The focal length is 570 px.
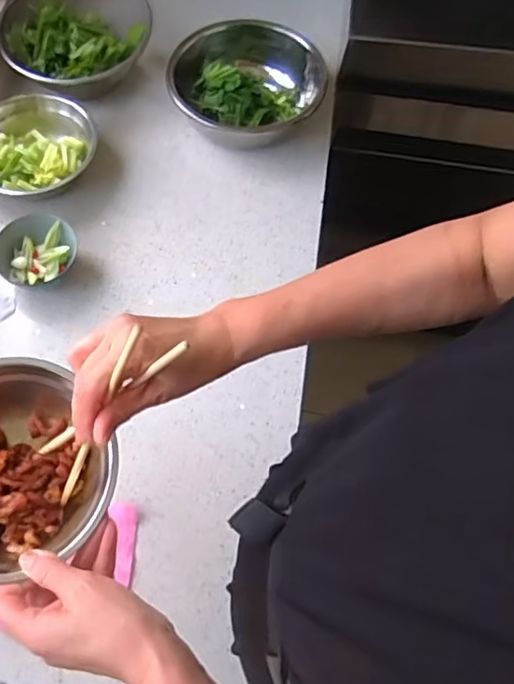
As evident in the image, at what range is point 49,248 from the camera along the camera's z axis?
2.434ft

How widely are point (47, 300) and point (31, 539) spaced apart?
370 millimetres

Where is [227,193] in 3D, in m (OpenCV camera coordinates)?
(-0.051, -0.230, 0.863)

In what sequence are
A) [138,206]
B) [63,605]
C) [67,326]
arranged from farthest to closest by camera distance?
1. [138,206]
2. [67,326]
3. [63,605]

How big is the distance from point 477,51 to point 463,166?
0.831 ft

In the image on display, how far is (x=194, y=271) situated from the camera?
0.798 m

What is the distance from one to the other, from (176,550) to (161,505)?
49 millimetres

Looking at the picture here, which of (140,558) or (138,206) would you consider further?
(138,206)

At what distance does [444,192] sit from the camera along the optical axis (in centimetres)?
120.2

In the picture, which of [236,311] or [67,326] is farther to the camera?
[67,326]

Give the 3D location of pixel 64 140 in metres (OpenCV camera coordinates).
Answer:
(-0.294, -0.307, 0.814)

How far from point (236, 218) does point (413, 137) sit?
1.490 ft

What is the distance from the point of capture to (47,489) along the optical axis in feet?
1.493

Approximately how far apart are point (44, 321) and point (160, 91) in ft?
1.486

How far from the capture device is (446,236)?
0.453 m

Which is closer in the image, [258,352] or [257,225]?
[258,352]

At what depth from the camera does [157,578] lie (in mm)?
622

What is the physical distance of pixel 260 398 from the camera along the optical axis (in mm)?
718

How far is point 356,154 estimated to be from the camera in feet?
3.763

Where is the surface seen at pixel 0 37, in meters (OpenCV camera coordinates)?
(-0.410, -0.488, 0.829)

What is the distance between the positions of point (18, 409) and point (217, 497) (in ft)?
0.887

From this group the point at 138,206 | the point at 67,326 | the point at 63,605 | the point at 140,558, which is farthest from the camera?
the point at 138,206

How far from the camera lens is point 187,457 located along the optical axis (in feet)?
2.216
